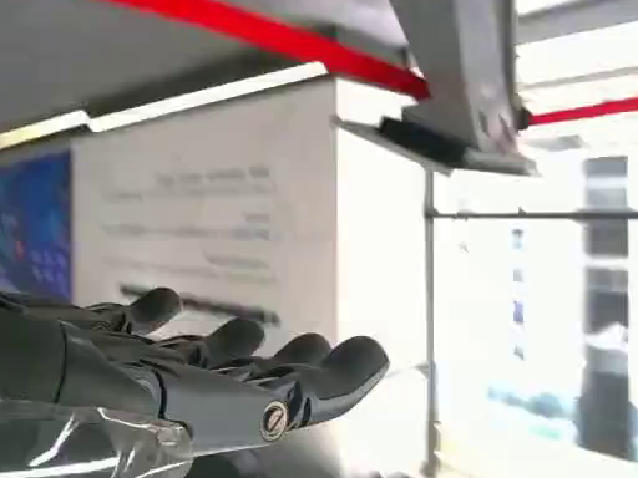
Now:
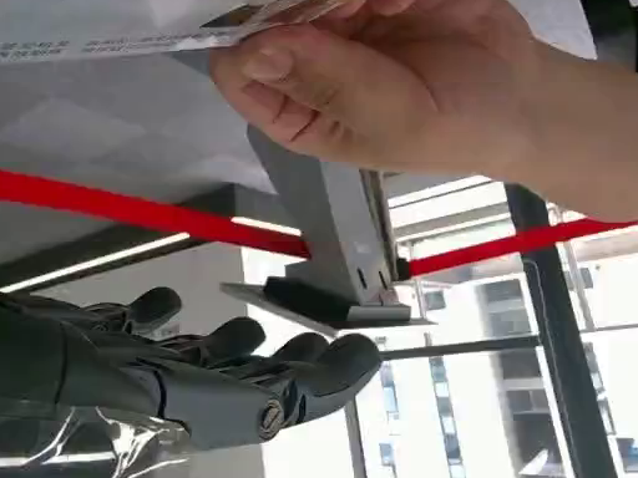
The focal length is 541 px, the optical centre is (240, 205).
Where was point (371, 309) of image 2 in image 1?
[488, 156]
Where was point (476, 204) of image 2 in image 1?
[613, 64]
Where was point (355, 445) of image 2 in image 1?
[422, 296]
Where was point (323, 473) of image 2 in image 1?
[387, 316]
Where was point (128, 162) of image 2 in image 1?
out of view
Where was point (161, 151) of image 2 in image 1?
out of view
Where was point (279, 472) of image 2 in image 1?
[347, 309]
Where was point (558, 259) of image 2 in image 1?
out of view
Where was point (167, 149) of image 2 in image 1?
out of view
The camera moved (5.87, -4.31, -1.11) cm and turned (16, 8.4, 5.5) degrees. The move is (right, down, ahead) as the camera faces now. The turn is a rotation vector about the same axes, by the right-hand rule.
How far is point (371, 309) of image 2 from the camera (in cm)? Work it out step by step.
Same point in image 1: (488, 156)
Lens distortion: small
Corrected for the turn = (488, 156) rotated by (-16, -8.4, -5.5) degrees = (400, 288)
Shift in x = 400 − 371 = 29 px
Pixels from centre = 400 − 240 = 160 px
Depth = (focal length × move right − pixels from centre × move ahead) ÷ shift = (541 × 5.87 − 160 × (-1.11)) ÷ 29 = (3175.67 − (-177.6)) ÷ 29 = 3353.27 ÷ 29 = 115.6 cm
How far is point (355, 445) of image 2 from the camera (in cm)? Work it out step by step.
Same point in image 1: (422, 296)
Lens distortion: small
Corrected for the turn = (422, 296) rotated by (-16, -8.4, -5.5) degrees = (364, 440)
Shift in x = 364 − 355 = 9 px, too small to triangulate
Depth ≈ 364.6 cm
